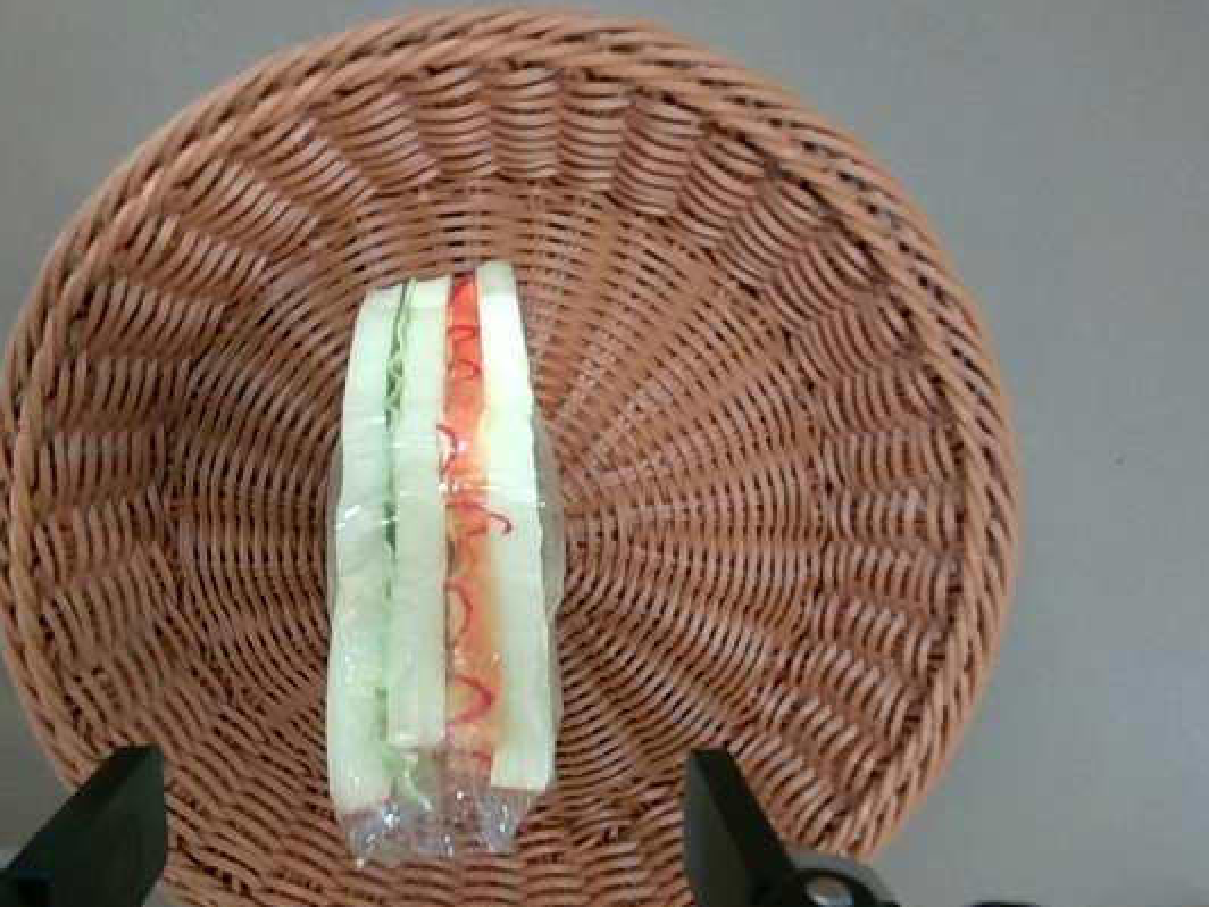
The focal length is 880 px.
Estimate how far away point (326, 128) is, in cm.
23.7
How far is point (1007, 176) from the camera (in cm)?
28.3
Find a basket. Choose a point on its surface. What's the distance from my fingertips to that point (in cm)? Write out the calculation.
Where the fingertips would meet: pixel (431, 762), depth ≈ 16.3 cm
Basket: pixel (807, 492), depth ≈ 28.6 cm
Forward = object depth − fingertip depth = 28.6 − 16.3 = 12.3 cm
Right of the fingertips ≈ 11.3 cm
Down from the fingertips ≈ -4.9 cm
Total distance = √(forward² + right² + down²) = √(12.3² + 11.3² + (-4.9)²) = 17.4 cm
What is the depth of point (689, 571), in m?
0.288
